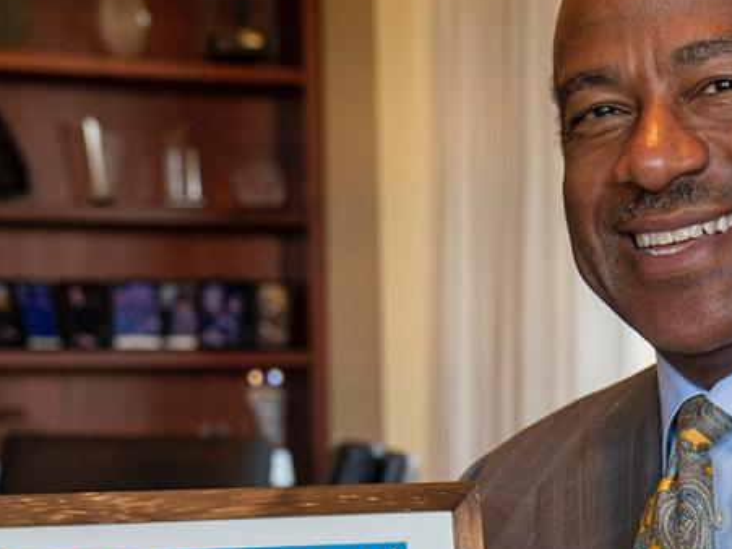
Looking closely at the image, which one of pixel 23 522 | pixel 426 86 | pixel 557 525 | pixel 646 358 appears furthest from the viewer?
pixel 426 86

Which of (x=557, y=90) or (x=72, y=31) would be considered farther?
(x=72, y=31)

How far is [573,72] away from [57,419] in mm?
4204

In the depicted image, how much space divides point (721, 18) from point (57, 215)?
401 centimetres

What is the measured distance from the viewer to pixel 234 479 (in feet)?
8.68

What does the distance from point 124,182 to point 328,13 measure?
848mm

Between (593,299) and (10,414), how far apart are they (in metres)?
2.35

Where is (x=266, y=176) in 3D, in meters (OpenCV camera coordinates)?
(-0.30, -0.30, 5.14)

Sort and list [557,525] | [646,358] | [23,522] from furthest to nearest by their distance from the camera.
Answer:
[646,358] > [557,525] > [23,522]

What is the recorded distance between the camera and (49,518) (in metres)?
1.04

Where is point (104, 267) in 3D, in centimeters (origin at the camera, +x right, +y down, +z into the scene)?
(-81, -2, 530)

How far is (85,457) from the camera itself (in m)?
2.88

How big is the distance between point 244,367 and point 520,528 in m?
3.95

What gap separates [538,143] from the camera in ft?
12.1

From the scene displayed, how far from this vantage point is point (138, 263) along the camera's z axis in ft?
17.5

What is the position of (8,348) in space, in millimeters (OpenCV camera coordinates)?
(-1030, 222, 4941)

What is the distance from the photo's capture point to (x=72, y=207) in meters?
5.05

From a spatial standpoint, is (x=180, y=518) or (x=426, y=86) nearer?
(x=180, y=518)

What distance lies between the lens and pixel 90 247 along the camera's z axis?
529 centimetres

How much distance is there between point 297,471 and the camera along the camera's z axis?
17.1 ft

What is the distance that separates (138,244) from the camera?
533 centimetres

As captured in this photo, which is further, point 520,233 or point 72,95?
point 72,95

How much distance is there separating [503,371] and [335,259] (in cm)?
150
